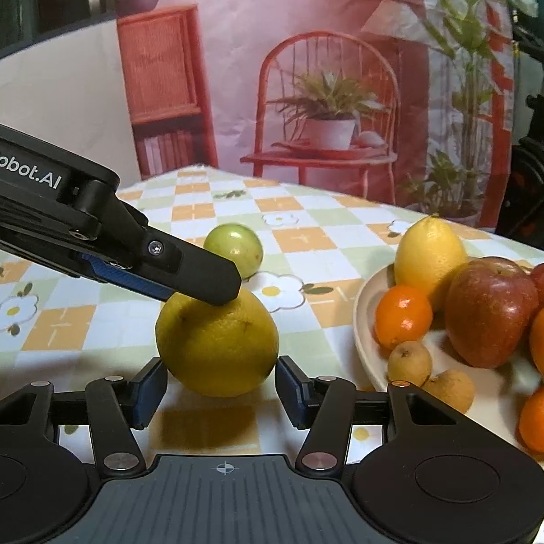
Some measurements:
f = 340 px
**Question:** What distance is the green round fruit at [235, 242] from the camera at? Reply in plain English.
**Answer:** 25.2 cm from the camera.

**Question:** What gripper opening do I need for the yellow citrus at [220, 351]? Reply in plain English.
**Answer:** That'd be about 4.9 cm.

**Question:** Based on this photo, what's the distance between the yellow citrus at [220, 351] and the green round fruit at [235, 242]? Reply in plain English.
**Answer:** About 14.1 cm, straight-line.

**Question:** Compute the depth of the yellow citrus at [220, 351] in camera coordinates. Reply in plain English.
**Answer:** 12.4 cm, roughly.

